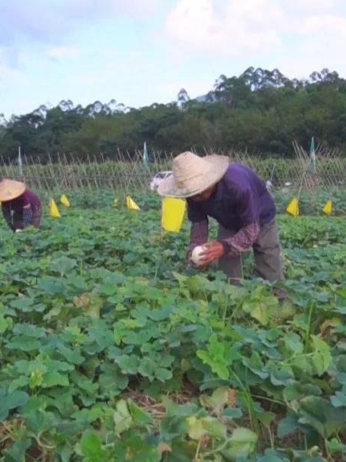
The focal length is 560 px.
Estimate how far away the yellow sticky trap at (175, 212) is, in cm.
433.6
